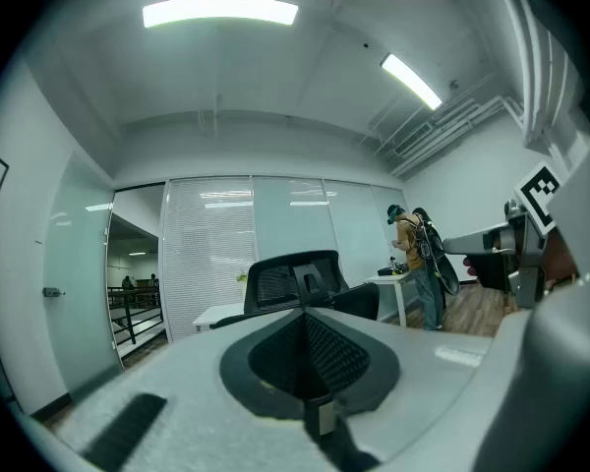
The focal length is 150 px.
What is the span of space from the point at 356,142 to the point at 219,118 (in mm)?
2706

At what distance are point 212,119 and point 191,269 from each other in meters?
2.332

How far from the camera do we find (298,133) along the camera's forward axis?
231.3 centimetres

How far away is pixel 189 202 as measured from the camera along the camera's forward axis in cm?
155.5

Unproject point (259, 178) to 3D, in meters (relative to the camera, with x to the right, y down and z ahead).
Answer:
(-0.481, -0.773, 1.891)

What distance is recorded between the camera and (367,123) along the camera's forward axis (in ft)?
7.176

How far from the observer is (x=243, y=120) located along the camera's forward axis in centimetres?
204.3

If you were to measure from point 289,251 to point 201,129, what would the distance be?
7.533ft

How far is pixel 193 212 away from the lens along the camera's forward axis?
5.067 ft

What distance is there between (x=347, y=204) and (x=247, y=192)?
4.907ft

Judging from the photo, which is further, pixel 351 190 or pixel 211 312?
pixel 351 190

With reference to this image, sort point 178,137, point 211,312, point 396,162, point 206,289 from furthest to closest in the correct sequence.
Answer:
point 396,162 → point 178,137 → point 206,289 → point 211,312

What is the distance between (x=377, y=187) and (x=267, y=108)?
2340 millimetres

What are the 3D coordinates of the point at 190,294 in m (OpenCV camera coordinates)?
(-1.124, 0.624, 1.338)

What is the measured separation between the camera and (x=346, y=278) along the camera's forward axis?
75.28 inches

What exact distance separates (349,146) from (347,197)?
4.257ft

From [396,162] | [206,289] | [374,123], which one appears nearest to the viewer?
[206,289]

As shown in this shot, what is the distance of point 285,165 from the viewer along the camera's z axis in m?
2.055

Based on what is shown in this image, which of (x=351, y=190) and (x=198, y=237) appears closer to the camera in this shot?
(x=198, y=237)

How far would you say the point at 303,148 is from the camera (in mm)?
2246

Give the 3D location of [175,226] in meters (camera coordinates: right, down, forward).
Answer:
(-1.376, -0.112, 1.446)

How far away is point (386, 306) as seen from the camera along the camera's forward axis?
1988mm

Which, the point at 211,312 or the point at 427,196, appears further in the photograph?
the point at 427,196
